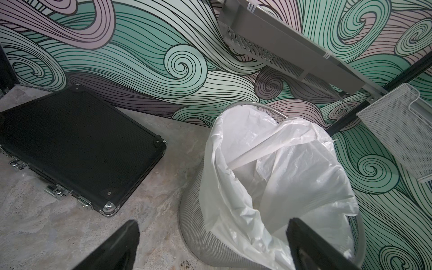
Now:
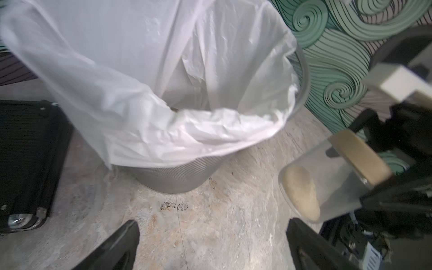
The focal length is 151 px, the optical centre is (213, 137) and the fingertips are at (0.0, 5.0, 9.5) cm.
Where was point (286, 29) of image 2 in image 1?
[350, 193]
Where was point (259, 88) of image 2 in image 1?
[314, 224]
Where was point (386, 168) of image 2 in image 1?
out of view
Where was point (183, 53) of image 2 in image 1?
[260, 158]
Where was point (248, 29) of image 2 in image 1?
[318, 173]
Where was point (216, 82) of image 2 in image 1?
[275, 189]
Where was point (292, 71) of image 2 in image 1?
[349, 233]
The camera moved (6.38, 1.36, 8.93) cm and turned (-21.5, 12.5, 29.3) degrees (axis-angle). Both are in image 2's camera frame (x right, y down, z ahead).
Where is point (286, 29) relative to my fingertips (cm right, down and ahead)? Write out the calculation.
Match in image 1: (350, 193)
Lens distortion: small, but non-square pixels can throw off triangulation
Estimated depth: about 20.5 cm
Right of the camera: about 9.9 cm
Down from the camera: about -13.8 cm
From the fingertips = (right, down, depth) - fingertips = (9.9, -13.8, 20.5) - (0.0, 5.0, 9.5) = (9.9, -18.8, 11.0) cm
Between the fingers? no
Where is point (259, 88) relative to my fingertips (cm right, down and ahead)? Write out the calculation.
Match in image 1: (314, 224)
Lens distortion: small, but non-square pixels can throw off triangulation
Estimated depth: about 21.7 cm
Right of the camera: about 6.6 cm
Down from the camera: about -6.6 cm
From the fingertips = (right, down, depth) - fingertips = (6.6, -6.6, 21.7) - (0.0, 5.0, 9.5) = (6.6, -11.6, 12.2) cm
Between the fingers? no
